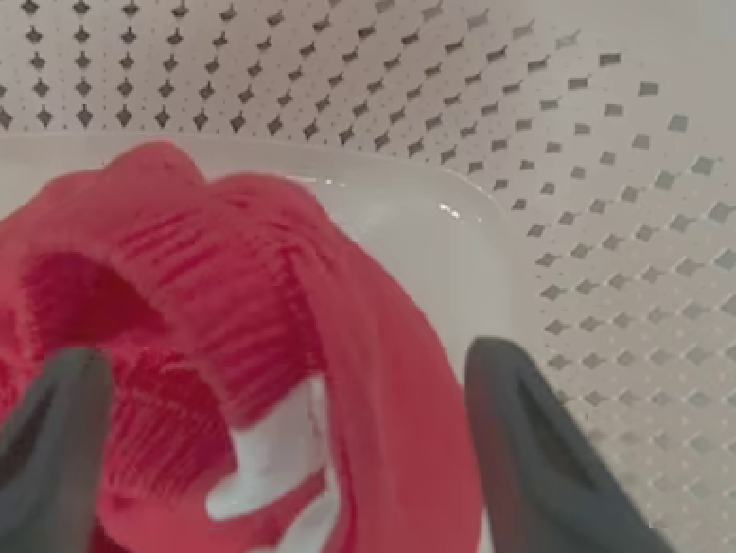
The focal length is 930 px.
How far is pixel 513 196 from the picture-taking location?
0.875 feet

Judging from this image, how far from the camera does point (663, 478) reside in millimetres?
228

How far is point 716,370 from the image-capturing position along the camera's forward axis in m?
0.22

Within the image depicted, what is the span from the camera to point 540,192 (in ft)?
0.85

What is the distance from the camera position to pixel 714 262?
220 mm

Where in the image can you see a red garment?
(210, 317)

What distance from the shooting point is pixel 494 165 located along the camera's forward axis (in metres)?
0.27

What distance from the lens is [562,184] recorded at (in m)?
0.25

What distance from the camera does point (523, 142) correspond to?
25.4 cm

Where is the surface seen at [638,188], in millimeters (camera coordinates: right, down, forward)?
(66, -21, 234)
